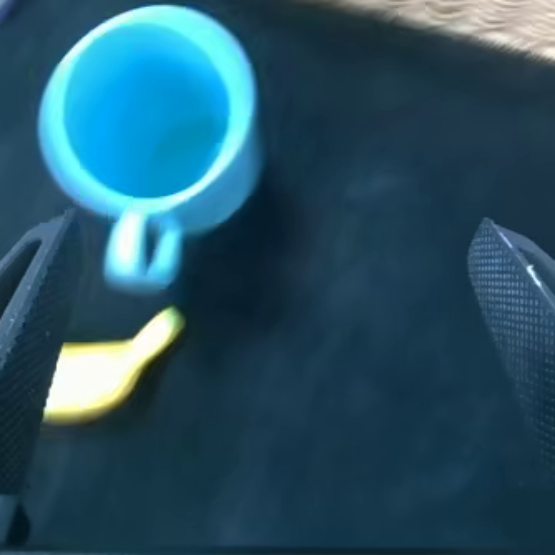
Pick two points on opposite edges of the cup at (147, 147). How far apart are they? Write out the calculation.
Real size: about 8.1 cm
Edges: (66, 191), (255, 90)
Apparent size = sqrt((255 - 66)^2 + (191 - 90)^2) = 214 px
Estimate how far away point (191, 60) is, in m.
0.225
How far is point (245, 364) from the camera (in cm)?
27.9
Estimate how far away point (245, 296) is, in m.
0.284
